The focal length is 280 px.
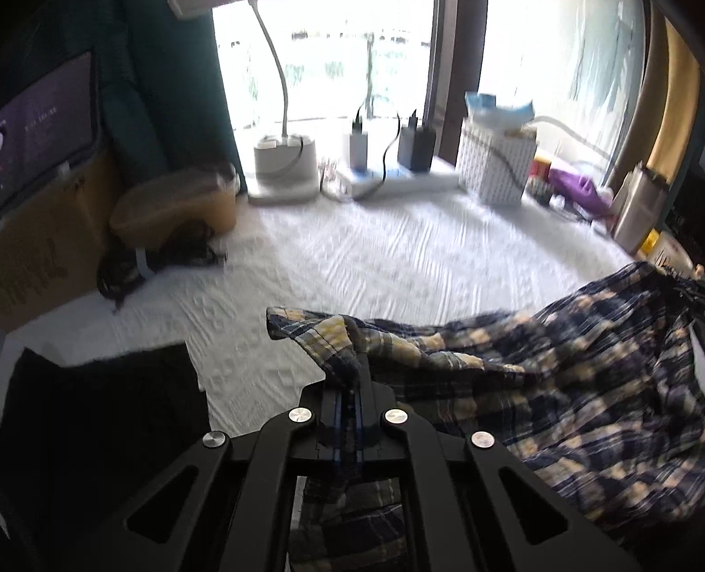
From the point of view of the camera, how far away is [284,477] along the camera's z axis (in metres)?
0.054

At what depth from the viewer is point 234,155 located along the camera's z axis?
318mm

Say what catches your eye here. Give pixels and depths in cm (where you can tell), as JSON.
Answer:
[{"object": "black cloth", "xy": [103, 421]}, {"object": "white textured cloth", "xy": [373, 264], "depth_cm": 27.1}, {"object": "power strip", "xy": [395, 179], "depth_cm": 36.3}, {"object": "plaid pants", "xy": [553, 376], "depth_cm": 15.5}]

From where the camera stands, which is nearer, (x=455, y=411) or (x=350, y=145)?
(x=455, y=411)

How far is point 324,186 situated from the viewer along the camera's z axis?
38.2 centimetres

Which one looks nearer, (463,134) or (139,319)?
(139,319)

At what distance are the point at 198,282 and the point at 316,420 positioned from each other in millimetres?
217

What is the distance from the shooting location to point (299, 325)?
11.6 cm

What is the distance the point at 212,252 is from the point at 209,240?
0.026 metres

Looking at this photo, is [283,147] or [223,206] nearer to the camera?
[223,206]

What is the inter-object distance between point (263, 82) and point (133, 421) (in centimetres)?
171.3

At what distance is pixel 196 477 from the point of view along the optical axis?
51 mm

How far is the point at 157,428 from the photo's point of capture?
126mm

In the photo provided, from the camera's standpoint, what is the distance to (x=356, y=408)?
84mm

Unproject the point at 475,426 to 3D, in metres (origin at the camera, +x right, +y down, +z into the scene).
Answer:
(0.072, 0.081, 0.134)

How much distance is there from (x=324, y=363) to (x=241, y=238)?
237mm

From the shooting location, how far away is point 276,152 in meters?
0.341

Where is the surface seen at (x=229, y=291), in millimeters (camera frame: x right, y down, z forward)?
(-112, 5, 236)
